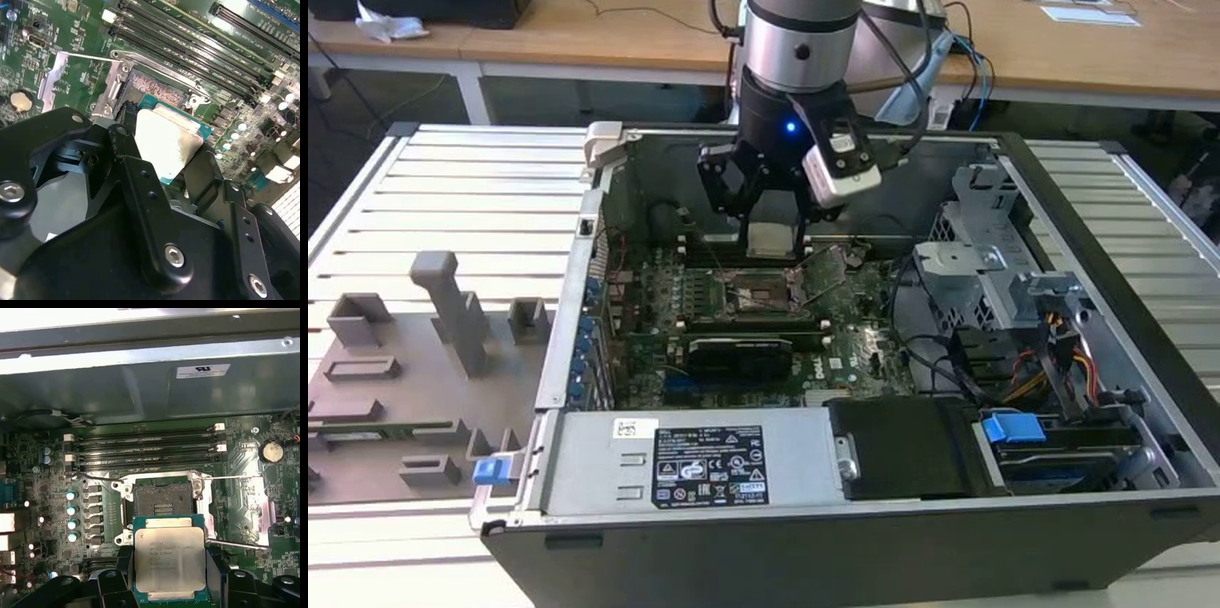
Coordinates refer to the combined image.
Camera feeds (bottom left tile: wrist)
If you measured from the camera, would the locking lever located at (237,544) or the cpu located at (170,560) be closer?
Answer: cpu
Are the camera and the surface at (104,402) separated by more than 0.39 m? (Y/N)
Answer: N
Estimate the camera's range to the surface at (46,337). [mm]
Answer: 109
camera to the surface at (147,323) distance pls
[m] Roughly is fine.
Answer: 0.11
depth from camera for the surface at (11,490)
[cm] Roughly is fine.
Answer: 25
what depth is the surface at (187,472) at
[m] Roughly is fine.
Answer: 0.25
